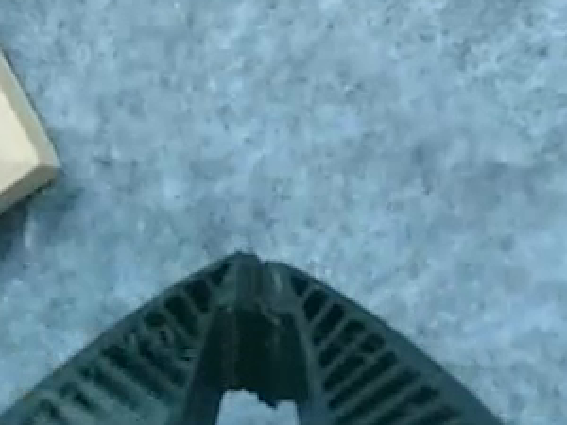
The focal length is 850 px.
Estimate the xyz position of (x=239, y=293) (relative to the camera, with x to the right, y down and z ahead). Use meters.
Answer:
(-0.006, 0.011, 0.117)

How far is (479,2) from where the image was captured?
134mm

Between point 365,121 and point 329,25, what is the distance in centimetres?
1.7

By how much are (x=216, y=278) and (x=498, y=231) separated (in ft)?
0.146

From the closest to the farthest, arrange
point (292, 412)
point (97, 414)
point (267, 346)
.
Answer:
point (97, 414) → point (267, 346) → point (292, 412)

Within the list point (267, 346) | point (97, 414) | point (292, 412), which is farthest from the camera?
point (292, 412)

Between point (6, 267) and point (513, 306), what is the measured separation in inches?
3.32

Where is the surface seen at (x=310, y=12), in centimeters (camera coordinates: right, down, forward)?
(0.5, -3.3, 14.0)

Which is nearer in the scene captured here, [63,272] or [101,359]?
[101,359]

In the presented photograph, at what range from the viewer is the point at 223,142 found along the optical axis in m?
0.142

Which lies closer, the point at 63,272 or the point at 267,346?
the point at 267,346

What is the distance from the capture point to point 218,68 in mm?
143

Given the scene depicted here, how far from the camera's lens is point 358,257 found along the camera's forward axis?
0.449ft

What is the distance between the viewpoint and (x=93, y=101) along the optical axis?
14.7cm

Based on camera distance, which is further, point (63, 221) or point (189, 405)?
point (63, 221)

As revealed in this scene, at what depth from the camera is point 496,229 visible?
5.21 inches

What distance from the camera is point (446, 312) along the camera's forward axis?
133 mm

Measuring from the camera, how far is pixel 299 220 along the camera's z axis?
0.139 m

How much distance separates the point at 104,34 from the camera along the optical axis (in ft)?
0.483

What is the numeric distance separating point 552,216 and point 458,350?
25mm

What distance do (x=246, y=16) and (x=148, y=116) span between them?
24 mm

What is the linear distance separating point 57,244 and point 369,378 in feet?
0.223

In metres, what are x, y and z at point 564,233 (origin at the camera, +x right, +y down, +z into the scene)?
(0.043, 0.003, 0.130)
